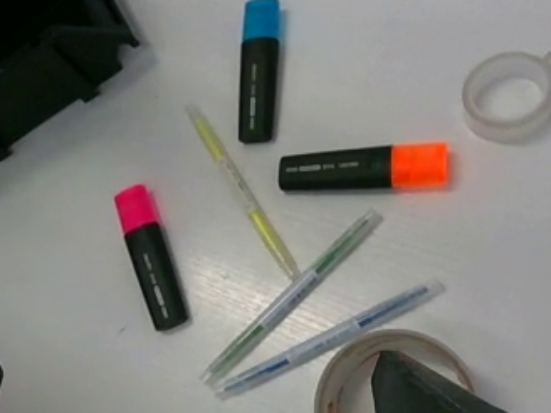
**my fingertips and the pen seen at column 345, row 245: how far apart?**
11.0 inches

